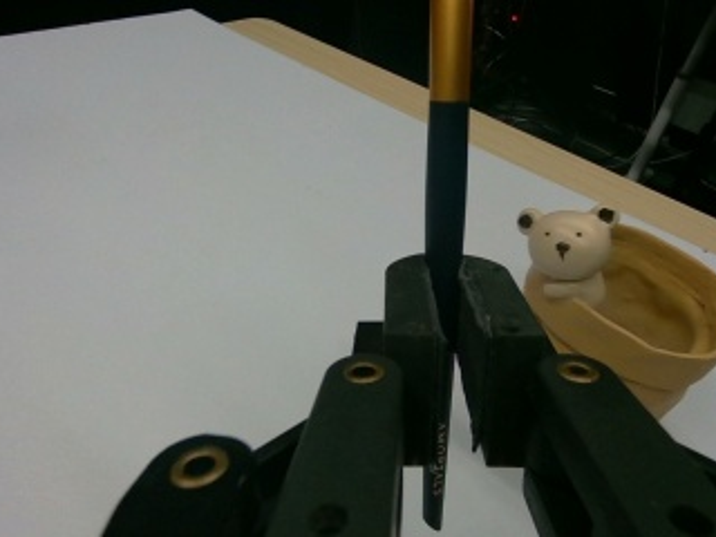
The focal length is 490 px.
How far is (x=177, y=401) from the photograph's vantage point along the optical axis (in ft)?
0.721

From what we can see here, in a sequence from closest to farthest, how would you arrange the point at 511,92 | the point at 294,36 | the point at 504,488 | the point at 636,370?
the point at 636,370
the point at 504,488
the point at 294,36
the point at 511,92

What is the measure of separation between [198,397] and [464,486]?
0.398ft

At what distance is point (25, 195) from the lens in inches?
12.56

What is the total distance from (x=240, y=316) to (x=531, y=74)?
6.461ft

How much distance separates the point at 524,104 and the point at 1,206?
1.987 meters

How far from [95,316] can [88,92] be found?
25.9 cm

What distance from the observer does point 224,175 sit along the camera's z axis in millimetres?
348

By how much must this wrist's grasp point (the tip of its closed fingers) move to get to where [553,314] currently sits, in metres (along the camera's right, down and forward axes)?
(0.054, 0.009, 0.064)

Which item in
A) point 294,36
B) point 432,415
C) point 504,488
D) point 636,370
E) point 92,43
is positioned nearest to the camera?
point 432,415

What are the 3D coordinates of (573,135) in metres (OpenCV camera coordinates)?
(0.859, -0.529, 1.855)

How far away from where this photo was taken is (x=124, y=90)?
0.431 meters

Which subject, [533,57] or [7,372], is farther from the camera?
[533,57]

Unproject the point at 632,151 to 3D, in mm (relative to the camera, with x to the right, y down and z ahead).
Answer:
(1009, -433, 1698)

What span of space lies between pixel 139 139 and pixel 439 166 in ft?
1.160

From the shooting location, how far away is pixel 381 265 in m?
0.290

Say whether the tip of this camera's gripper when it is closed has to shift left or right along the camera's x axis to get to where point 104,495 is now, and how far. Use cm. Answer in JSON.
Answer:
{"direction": "left", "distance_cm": 11.4}

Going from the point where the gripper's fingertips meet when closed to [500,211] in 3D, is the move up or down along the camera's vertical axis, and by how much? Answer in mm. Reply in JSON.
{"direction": "up", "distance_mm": 49}

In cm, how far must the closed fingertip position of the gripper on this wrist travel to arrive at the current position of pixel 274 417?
13.1

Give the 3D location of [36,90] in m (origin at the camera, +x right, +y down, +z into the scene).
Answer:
(-0.261, -0.145, 0.419)

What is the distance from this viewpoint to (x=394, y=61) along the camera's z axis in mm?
1574

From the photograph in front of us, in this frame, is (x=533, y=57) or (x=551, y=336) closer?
(x=551, y=336)

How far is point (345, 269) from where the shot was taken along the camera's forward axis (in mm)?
285

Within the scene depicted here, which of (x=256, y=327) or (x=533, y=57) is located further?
(x=533, y=57)

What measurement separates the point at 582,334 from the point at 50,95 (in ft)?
1.451

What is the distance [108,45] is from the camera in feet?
1.632

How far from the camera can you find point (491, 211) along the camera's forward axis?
33.5 centimetres
